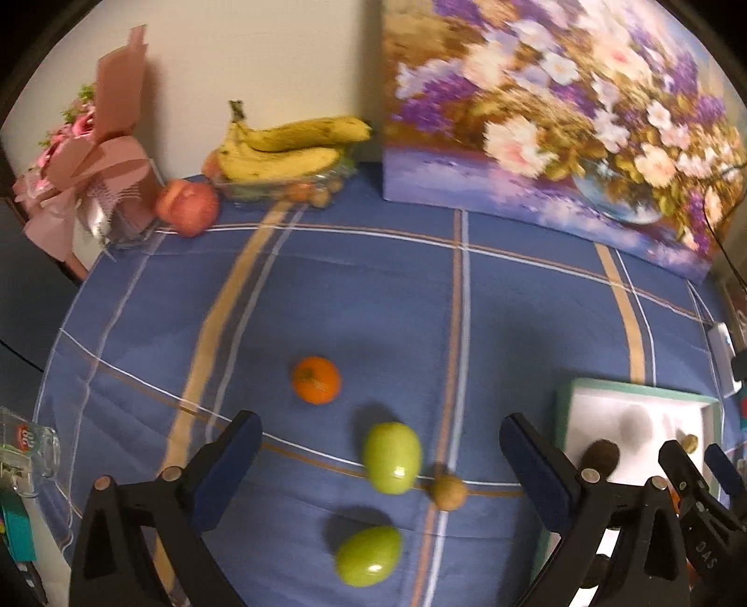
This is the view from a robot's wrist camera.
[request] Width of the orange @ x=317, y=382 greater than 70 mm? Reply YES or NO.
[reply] NO
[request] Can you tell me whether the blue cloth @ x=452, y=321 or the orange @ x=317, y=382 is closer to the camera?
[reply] the orange
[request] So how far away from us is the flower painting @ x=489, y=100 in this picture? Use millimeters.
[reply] roughly 210 mm
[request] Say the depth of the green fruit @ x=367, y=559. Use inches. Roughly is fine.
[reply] roughly 5 in
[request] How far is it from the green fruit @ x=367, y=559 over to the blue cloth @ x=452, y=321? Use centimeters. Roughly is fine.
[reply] roughly 20 cm
